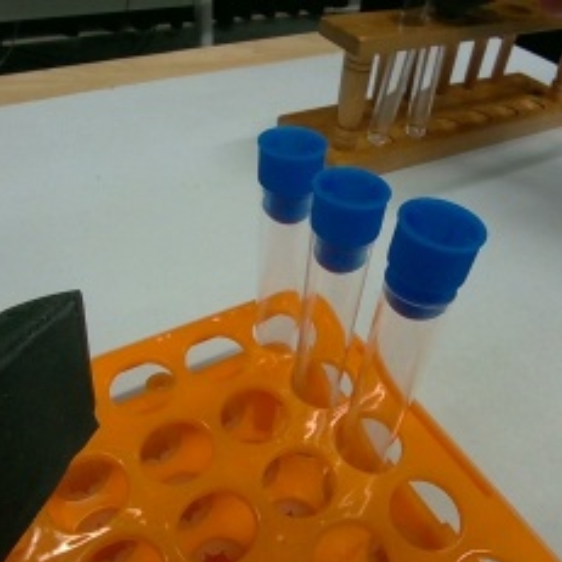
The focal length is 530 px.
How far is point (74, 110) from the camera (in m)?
0.354
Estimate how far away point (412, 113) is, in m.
0.342
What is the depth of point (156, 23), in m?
2.109
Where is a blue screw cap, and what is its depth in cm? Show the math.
Pixel: (441, 232)
Edge pixels: (417, 317), (448, 204)
Span in the image = sqrt((448 - 417)^2 + (317 - 204)^2) = 117 px
True span ≈ 2.2 cm
Depth = focal length * true span / span in the image = 530 * 2.2 / 117 = 10.0 cm
